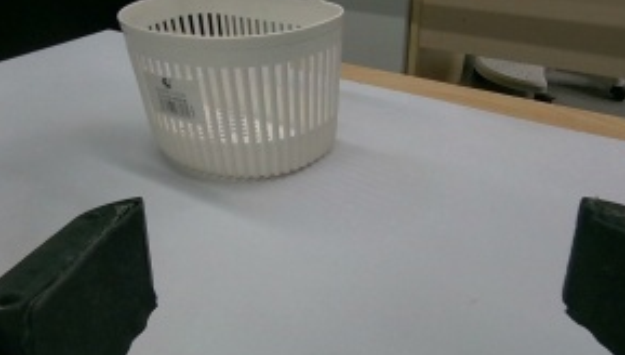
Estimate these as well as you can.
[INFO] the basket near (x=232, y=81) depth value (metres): 0.28
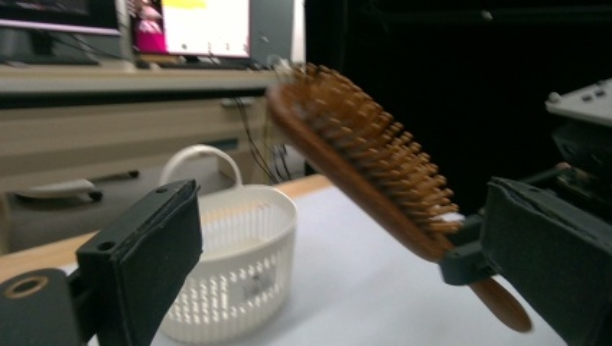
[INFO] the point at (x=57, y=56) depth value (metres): 1.39
